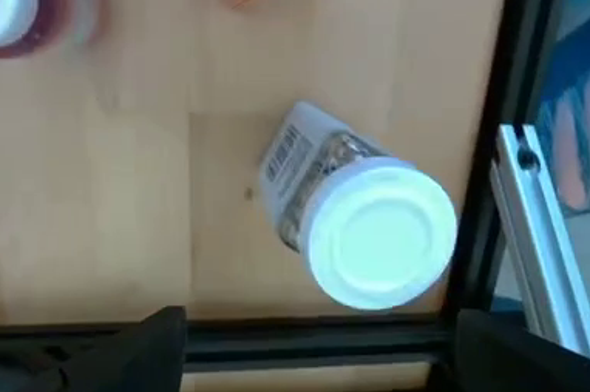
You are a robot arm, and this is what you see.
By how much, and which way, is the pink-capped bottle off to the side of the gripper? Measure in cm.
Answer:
Left by 7.3 centimeters
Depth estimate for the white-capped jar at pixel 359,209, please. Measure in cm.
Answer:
14.0 centimeters
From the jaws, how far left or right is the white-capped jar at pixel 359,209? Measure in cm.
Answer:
Right by 1.4 centimeters
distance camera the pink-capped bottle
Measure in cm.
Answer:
11.8 centimeters
